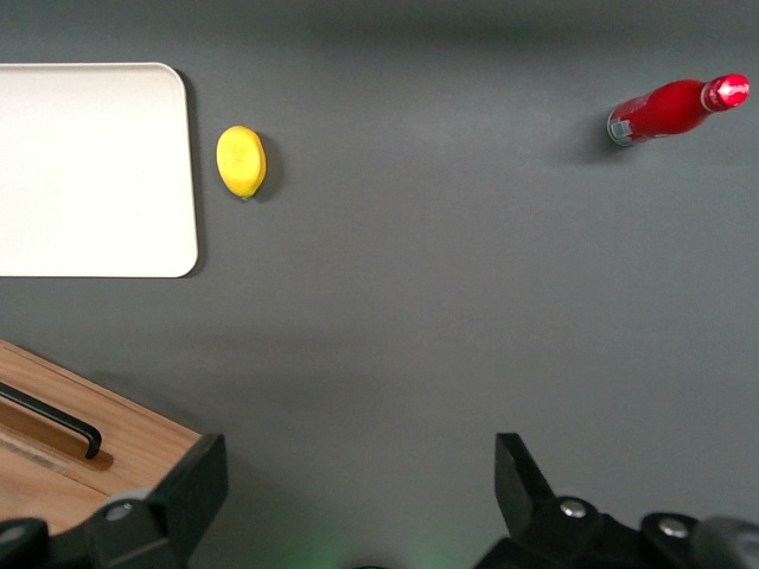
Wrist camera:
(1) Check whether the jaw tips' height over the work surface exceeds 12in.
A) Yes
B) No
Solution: A)
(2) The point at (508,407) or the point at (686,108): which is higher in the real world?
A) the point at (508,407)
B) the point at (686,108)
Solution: B)
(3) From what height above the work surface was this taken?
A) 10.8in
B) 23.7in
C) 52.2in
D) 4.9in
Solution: B)
